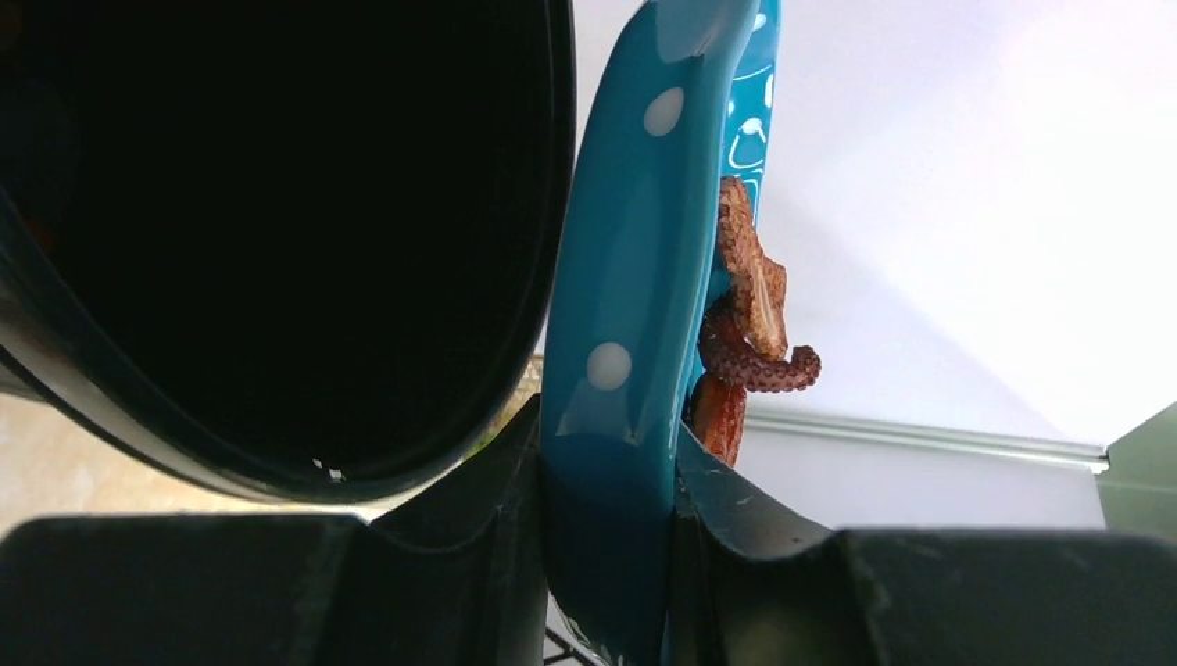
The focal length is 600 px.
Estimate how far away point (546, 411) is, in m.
0.100
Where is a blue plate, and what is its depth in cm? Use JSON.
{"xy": [676, 132], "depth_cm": 9.5}
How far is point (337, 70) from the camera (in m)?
0.266
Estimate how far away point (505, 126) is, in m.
0.268
